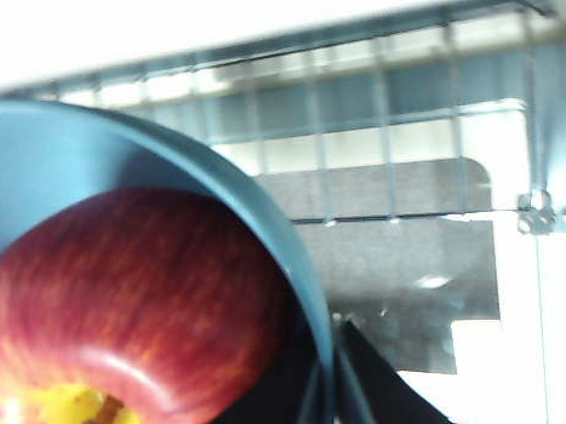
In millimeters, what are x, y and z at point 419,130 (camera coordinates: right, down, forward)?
(63, -38, 247)

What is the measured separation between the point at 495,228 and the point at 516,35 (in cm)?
8.2

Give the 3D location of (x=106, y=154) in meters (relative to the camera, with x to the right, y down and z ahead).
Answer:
(-0.043, -0.014, 0.141)

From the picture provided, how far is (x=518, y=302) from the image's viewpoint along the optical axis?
0.789 feet

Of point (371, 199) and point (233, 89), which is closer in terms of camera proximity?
point (371, 199)

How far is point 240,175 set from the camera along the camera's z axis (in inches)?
4.92

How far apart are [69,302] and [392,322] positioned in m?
0.191

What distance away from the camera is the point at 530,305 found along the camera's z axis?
0.238 m

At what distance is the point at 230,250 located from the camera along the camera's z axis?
0.405ft

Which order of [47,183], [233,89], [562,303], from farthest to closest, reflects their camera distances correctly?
[233,89]
[562,303]
[47,183]

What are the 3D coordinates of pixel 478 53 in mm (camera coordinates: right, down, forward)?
(83, -67, 228)

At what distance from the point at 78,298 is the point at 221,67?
20.0 cm

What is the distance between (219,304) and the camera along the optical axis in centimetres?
11.5

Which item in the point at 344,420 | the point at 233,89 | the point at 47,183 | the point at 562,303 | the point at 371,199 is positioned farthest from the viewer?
the point at 233,89

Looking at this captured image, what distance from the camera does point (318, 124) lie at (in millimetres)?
271

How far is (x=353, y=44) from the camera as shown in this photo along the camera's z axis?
0.831 ft

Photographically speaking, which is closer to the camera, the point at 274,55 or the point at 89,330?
the point at 89,330

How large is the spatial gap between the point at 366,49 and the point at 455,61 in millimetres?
41

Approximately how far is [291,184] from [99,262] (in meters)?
0.175

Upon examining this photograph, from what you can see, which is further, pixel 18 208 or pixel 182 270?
pixel 18 208

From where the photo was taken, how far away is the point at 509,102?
0.227 m

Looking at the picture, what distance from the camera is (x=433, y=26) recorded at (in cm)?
23.4

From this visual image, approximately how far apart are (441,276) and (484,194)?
1.76 inches
